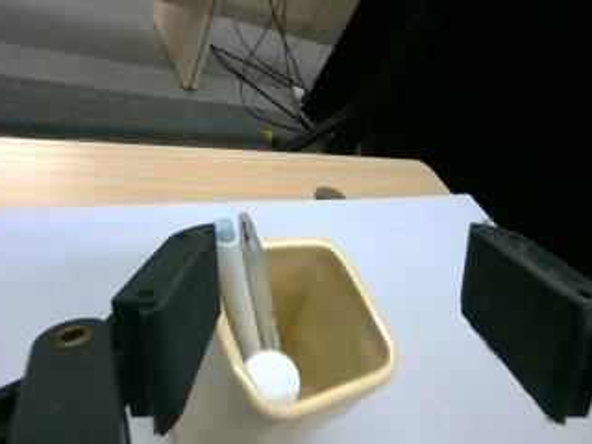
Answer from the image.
For this image, determine the depth of the round white cap located at (274, 376).
165 millimeters
What's the camera's distance to the white pen-like stick located at (235, 285)?
177 millimeters
Is it more than 3000 millimeters from the camera to the spot at (36, 37)? Write 1 for yes and 0 for no.
0
which one closer to camera, the spot at (169, 106) or the spot at (91, 387)?
the spot at (91, 387)
Report the depth value at the spot at (328, 78).
1596 millimeters
From where the camera stands, is the spot at (280, 420) or the spot at (330, 215) closer?
the spot at (280, 420)
How far is the spot at (319, 41) from where the picture was taken?
1854 millimeters
What's the straight distance from the round white cap located at (274, 376) over to the white pen-like stick located at (235, 285)?
41 millimeters
